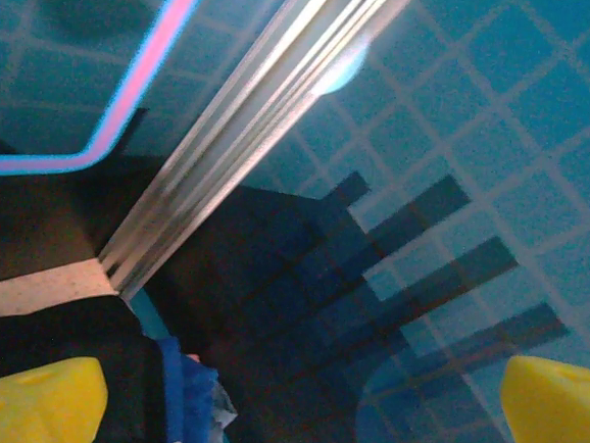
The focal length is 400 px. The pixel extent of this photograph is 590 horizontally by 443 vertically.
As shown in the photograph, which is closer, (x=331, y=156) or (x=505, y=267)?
(x=505, y=267)

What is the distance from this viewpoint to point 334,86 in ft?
0.830

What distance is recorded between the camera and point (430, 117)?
0.225 meters

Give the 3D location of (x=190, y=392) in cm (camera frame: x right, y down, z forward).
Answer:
(-6.6, 10.8, 24.9)

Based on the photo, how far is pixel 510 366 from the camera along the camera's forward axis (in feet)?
0.294

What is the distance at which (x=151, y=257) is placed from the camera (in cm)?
36.7

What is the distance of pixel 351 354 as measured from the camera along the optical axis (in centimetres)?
28.0

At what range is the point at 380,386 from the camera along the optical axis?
271 millimetres

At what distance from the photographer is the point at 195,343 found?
14.86 inches

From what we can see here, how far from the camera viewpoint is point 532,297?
210 mm

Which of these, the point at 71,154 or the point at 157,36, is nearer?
the point at 157,36

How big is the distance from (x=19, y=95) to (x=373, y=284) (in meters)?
0.219

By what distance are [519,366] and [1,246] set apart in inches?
12.53

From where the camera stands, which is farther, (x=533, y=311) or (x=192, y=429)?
(x=192, y=429)

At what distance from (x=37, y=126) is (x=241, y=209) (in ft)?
0.485

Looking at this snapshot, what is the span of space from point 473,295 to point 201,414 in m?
0.180

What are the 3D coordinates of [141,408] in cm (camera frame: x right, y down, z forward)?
(-8.4, 10.2, 21.4)

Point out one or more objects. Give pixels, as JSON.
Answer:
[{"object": "black t-shirt", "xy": [59, 328]}]
